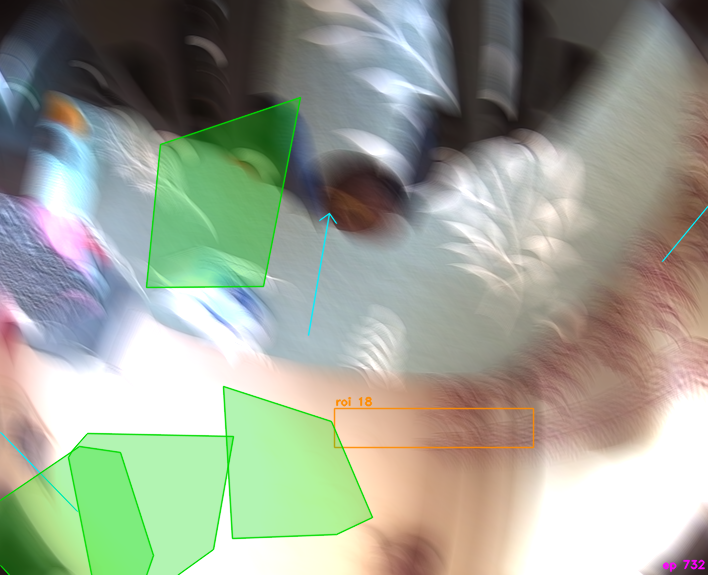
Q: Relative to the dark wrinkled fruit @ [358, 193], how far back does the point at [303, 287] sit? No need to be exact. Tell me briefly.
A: by 23 cm
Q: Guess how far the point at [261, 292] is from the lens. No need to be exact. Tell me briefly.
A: Estimated at 36 cm.
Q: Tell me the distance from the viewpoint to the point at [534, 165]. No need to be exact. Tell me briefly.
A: It's about 17 cm away.
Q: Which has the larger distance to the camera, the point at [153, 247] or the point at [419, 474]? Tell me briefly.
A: The point at [419, 474] is the farther one.
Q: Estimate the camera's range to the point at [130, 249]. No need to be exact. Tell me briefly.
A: Looks like 33 cm.
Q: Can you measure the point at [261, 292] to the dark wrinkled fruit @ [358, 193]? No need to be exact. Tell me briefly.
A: 29 cm
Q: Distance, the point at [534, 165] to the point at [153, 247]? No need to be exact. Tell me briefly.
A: Close to 46 cm.
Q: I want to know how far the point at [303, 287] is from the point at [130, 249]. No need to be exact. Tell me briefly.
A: Just about 31 cm.
